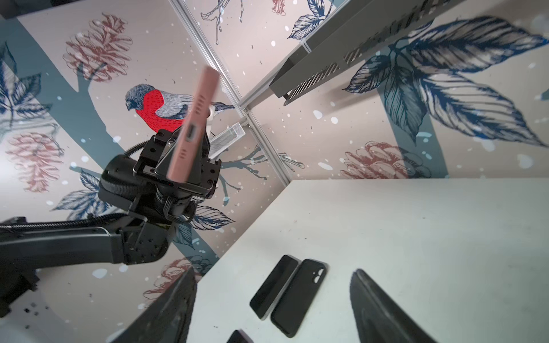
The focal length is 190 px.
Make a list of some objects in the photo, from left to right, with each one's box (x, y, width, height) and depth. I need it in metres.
- black smartphone: [250, 255, 49, 65]; 0.472 m
- black smartphone: [271, 259, 56, 79]; 0.401 m

